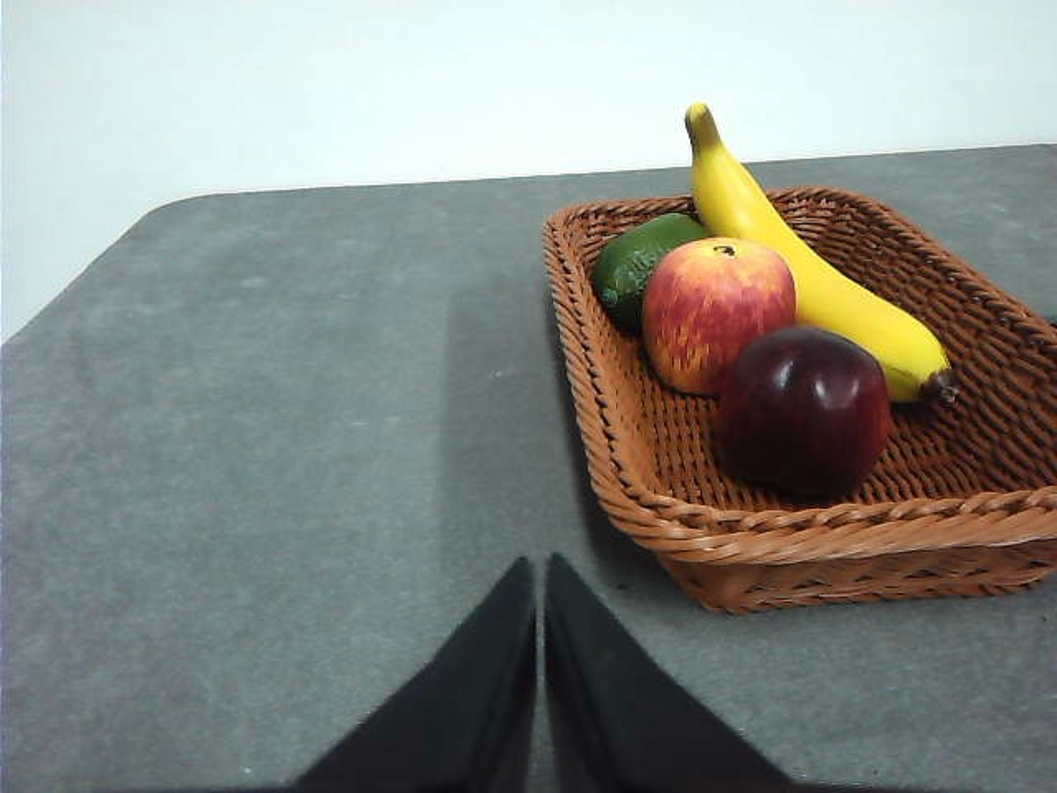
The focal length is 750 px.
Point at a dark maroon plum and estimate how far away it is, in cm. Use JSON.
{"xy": [805, 413], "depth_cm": 26.8}
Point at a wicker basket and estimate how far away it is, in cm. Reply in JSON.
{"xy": [952, 516], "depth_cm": 21.3}
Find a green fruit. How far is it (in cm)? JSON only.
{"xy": [630, 256], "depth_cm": 39.1}
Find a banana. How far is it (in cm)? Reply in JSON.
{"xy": [732, 205], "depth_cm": 40.2}
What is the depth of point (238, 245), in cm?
57.9
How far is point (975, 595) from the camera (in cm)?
26.1
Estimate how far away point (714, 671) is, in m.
0.24
